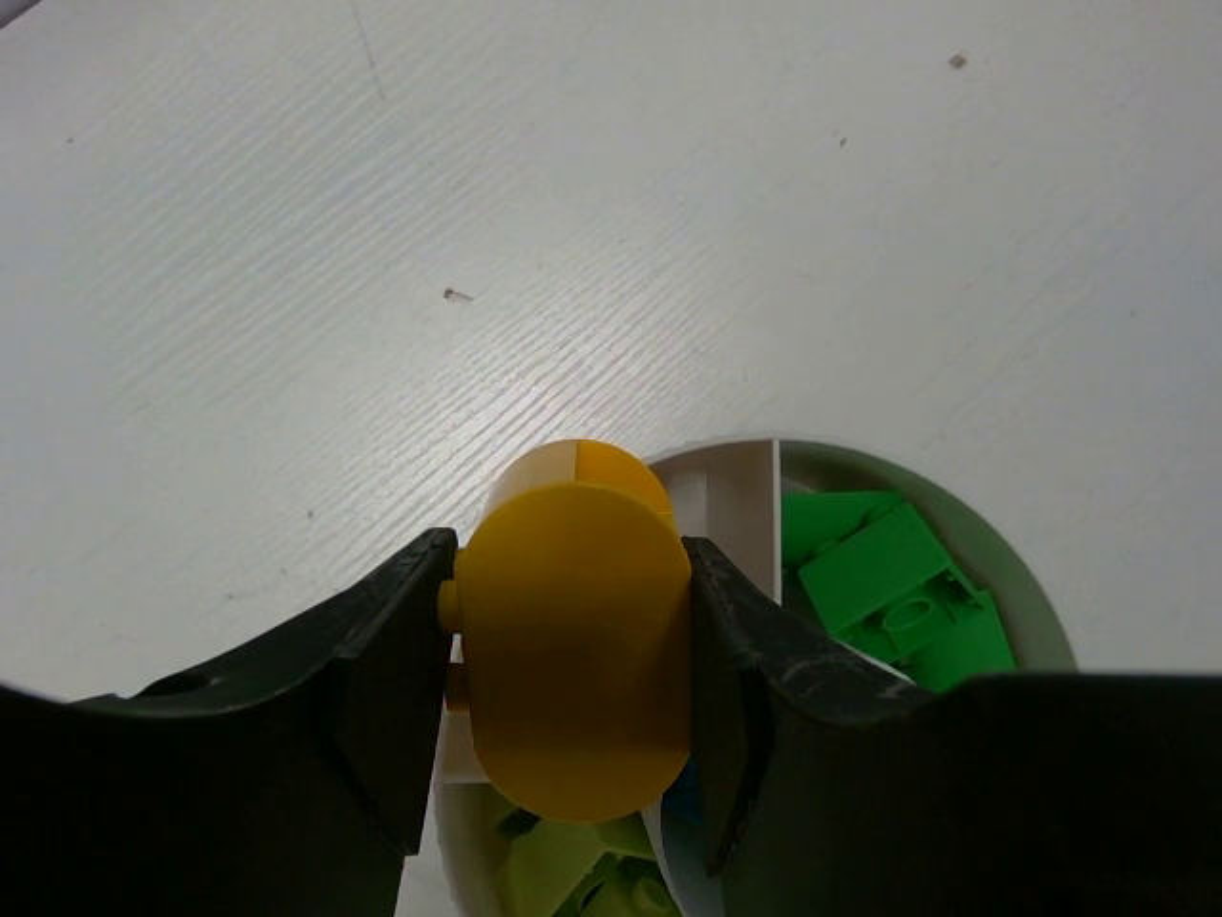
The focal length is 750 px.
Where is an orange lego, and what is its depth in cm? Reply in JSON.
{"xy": [577, 650], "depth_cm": 12.3}
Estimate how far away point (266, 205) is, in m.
0.257
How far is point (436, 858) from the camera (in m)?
0.247
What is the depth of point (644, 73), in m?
0.269
